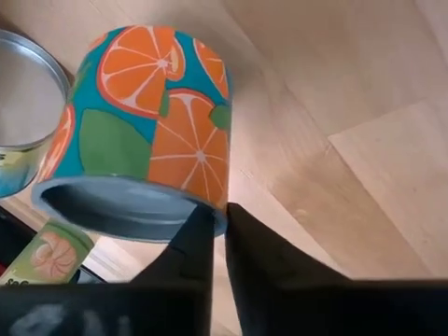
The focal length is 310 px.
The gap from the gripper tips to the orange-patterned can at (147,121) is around 1.8 in.
